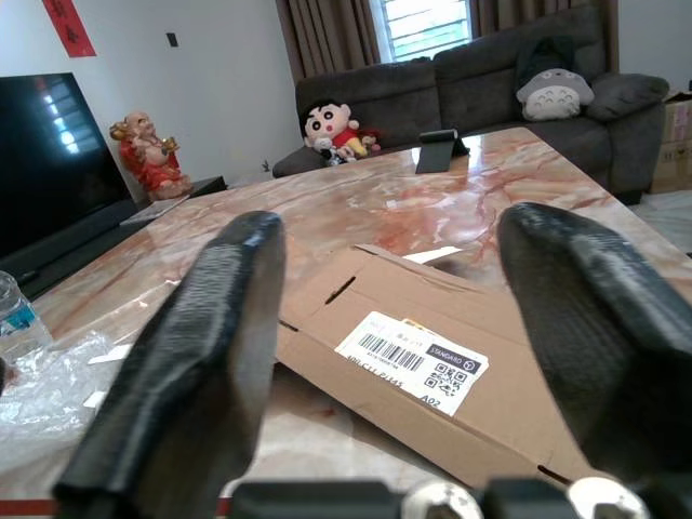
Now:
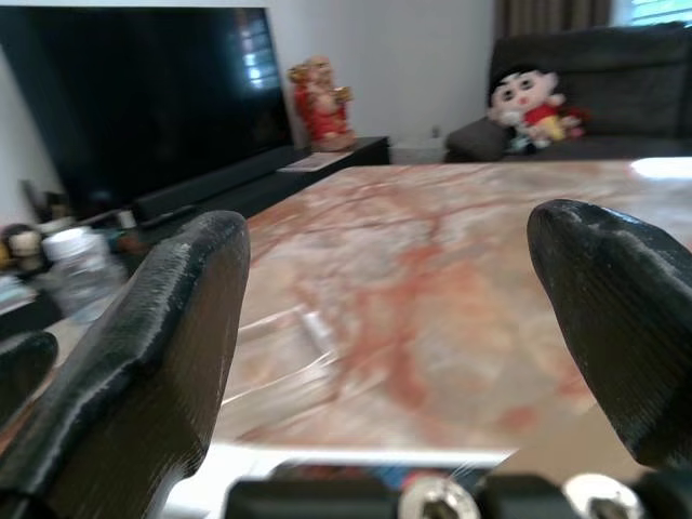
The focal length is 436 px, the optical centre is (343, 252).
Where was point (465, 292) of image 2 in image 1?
hidden
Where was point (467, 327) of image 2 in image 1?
hidden
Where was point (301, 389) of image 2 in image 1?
hidden
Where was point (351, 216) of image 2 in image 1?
[197, 229]
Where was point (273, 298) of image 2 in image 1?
[145, 288]
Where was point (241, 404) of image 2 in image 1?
hidden
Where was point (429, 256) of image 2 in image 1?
hidden
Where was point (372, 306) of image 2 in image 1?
hidden
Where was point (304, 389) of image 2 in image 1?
hidden
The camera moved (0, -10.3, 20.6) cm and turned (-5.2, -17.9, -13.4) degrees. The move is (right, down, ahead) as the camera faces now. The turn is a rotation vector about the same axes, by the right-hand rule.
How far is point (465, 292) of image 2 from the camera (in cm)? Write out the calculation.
Same point in image 1: hidden, so can't triangulate
Depth ≈ 42.5 cm
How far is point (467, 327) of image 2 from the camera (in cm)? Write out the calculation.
Same point in image 1: hidden, so can't triangulate
Depth ≈ 37.5 cm
